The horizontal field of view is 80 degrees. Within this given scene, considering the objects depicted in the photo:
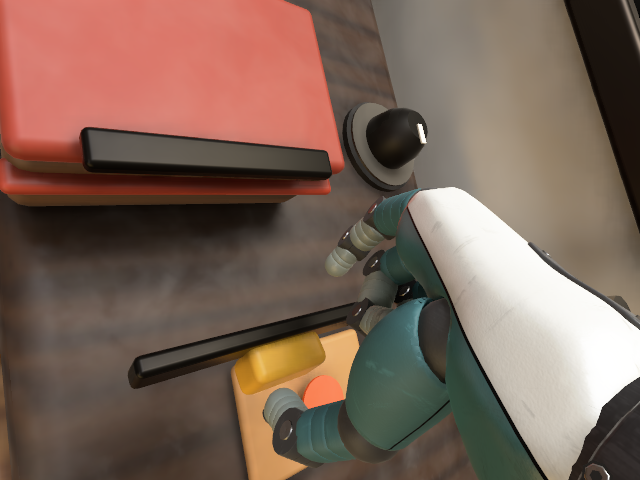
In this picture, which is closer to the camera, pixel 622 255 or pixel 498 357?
pixel 498 357

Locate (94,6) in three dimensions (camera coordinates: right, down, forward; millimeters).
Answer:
(-127, -131, 214)

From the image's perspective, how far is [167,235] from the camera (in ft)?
1.008

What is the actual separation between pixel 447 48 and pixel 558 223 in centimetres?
36.6

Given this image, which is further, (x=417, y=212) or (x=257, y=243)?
(x=257, y=243)

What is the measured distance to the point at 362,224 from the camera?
19.1cm

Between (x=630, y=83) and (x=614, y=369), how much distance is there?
55.1 centimetres

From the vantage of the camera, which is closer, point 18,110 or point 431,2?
point 18,110

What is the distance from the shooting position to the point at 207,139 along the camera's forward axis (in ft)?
0.739

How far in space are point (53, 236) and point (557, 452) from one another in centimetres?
29.9

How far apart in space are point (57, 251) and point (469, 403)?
0.278m

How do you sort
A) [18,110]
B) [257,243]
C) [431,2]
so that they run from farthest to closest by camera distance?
[431,2] → [257,243] → [18,110]

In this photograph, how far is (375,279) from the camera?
0.178 meters

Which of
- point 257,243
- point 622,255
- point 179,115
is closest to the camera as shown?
point 179,115

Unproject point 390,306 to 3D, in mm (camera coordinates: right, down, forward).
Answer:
(32, 30, 172)

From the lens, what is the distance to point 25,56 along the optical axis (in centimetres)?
18.7

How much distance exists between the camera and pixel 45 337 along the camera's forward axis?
9.69 inches

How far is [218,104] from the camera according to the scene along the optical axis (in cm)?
24.9

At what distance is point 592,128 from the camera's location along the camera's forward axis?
53.2 centimetres

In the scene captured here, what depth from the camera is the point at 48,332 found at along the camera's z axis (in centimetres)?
24.7

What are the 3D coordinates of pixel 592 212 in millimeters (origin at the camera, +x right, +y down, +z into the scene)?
(386, -39, 540)

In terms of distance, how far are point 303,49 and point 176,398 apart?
290 millimetres

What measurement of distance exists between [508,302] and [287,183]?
0.241 metres
